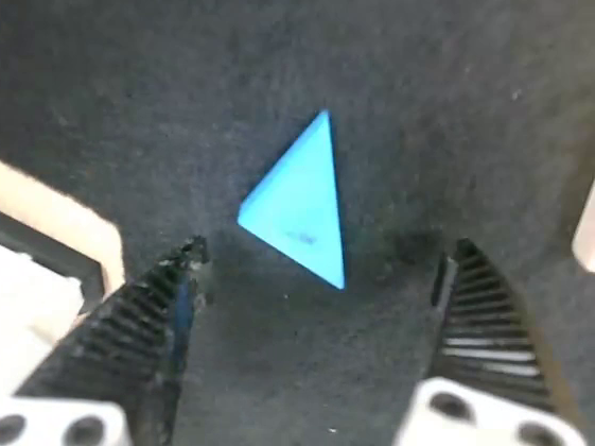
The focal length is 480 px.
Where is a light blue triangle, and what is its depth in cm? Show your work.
Location: (299, 204)
Opposite edges: (238, 209), (338, 199)
Size in pixels = sqrt((338 - 238)^2 + (209 - 199)^2) = 100 px
Physical size ≈ 2.5 cm
Distance = focal length * physical size / size in pixels = 480 * 2.5 / 100 = 12.0 cm
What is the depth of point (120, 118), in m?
0.12
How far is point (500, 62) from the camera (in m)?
0.10
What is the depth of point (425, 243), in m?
0.12
